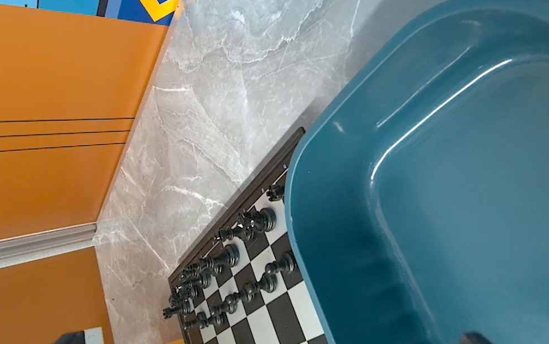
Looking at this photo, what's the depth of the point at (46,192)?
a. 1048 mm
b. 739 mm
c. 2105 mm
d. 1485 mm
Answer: b.
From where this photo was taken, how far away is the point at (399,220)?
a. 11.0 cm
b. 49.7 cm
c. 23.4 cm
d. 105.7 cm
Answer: c.
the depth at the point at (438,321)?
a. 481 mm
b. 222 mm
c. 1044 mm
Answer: b.
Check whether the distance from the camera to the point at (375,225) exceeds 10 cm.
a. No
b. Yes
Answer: b.
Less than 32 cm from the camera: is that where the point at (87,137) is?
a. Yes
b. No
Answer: b.
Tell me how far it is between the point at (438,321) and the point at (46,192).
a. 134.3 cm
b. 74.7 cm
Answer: b.
